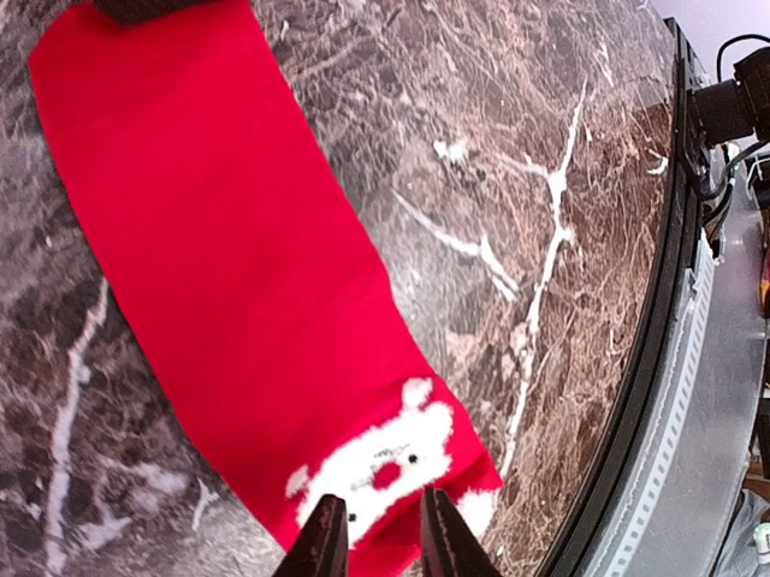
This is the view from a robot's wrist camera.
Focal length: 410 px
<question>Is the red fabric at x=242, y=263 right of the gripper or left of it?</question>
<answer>left</answer>
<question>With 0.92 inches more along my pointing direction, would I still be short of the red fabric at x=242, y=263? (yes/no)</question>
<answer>yes</answer>
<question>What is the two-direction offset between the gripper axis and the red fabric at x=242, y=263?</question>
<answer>1.6 inches to the left and 1.7 inches up</answer>
